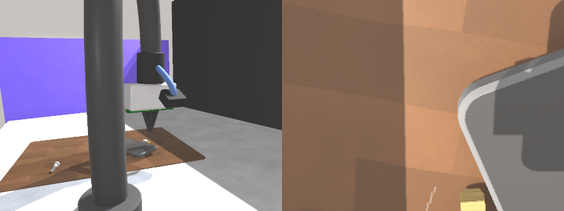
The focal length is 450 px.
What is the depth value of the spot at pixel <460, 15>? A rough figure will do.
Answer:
12cm.
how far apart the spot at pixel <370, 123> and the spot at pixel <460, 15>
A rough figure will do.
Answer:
4cm.
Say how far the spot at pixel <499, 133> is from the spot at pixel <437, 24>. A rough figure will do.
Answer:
4cm.
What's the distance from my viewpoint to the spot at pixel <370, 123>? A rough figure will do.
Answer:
14cm.
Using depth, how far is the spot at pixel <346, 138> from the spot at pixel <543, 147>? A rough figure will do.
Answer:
6cm.
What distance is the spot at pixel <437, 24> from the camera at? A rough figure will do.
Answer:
13cm.
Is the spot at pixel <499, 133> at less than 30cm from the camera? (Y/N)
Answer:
Y.
